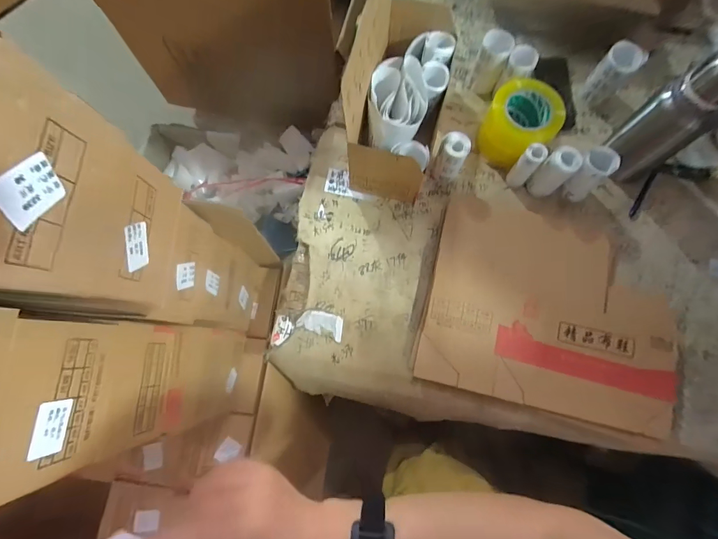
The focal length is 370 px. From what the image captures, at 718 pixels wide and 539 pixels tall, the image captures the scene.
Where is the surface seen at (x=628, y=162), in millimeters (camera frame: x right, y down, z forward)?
(496, -196, 671)

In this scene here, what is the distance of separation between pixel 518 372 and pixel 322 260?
38.1 centimetres

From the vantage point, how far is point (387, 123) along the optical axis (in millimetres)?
629

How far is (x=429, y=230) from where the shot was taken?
688 millimetres

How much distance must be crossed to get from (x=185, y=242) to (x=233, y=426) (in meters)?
0.376

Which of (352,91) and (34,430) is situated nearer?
(34,430)

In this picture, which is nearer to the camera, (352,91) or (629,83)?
(352,91)

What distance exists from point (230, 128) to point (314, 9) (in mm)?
442

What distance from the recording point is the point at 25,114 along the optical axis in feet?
0.666

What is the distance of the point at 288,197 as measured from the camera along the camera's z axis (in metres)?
0.978

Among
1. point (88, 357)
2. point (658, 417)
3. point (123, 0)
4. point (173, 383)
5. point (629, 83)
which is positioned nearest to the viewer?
point (88, 357)

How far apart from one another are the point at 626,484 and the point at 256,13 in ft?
5.237

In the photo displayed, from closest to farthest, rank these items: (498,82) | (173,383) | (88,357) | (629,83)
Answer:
(88,357), (173,383), (498,82), (629,83)

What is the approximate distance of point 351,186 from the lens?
70.4 cm

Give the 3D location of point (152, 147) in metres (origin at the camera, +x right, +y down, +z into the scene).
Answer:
(-0.599, -0.355, 1.062)

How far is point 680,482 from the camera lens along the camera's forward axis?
788 millimetres

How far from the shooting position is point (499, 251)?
66.4 cm

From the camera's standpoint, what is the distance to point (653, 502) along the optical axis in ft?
2.840

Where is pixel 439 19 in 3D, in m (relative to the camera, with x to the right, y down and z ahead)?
(0.148, -0.460, 0.673)

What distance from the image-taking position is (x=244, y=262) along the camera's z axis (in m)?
0.636

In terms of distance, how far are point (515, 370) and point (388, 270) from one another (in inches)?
10.58

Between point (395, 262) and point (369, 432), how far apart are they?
2.013 feet

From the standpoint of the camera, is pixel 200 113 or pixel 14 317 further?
pixel 200 113
